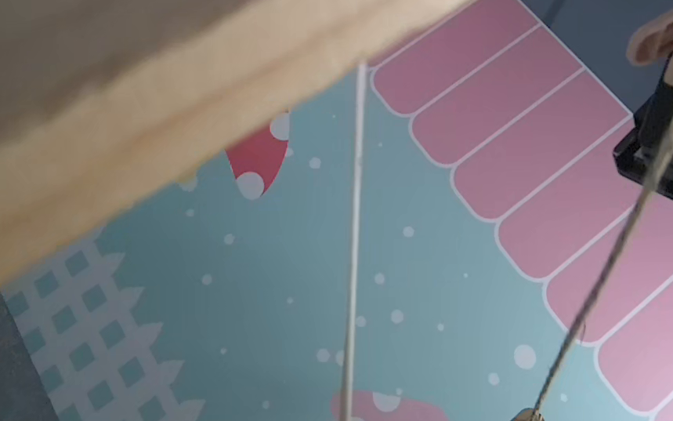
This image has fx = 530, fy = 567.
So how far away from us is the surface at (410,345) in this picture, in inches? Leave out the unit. 29.7
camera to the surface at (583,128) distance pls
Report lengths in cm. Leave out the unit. 83.7
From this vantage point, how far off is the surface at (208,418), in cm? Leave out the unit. 73.4
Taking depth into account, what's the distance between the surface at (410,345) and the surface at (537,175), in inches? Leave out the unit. 12.5
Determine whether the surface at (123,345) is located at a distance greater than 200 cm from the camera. No
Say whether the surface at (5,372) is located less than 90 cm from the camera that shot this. Yes
